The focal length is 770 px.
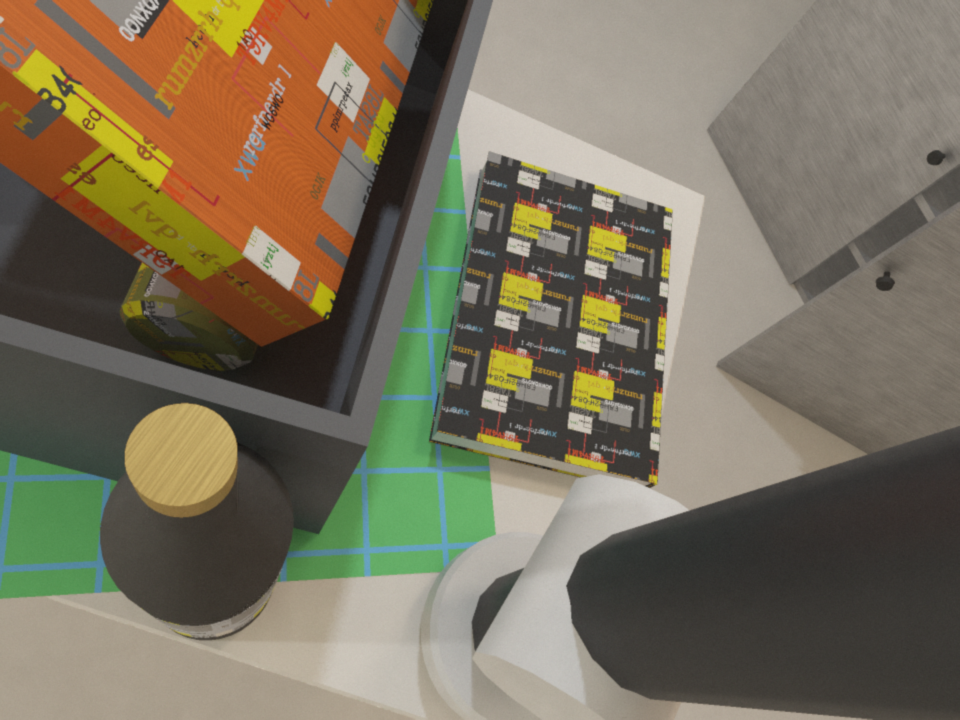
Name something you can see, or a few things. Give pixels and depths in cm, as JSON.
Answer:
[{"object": "book", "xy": [558, 326], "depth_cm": 59.6}]

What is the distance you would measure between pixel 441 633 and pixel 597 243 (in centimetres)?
33.1

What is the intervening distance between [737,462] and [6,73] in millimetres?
1515

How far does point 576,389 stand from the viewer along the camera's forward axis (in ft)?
1.903

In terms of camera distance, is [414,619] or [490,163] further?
[490,163]

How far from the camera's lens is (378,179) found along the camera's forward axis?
2.060 feet

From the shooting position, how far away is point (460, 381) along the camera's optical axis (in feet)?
1.824

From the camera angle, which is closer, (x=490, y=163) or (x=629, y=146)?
(x=490, y=163)

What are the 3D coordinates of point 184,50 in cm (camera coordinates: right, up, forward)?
(-13.9, 14.6, 36.4)

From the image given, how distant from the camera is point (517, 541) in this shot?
51.5 centimetres

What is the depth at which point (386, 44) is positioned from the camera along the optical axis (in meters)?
0.502

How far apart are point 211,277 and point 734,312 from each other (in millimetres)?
1530

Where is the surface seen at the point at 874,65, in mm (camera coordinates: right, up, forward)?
(755, 563, 1480)

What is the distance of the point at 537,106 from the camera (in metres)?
1.799

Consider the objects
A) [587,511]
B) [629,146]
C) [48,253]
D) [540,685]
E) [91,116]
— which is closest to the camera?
[91,116]

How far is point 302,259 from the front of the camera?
0.390 metres

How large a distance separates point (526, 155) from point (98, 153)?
16.71 inches

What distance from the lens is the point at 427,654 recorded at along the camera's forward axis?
0.490m
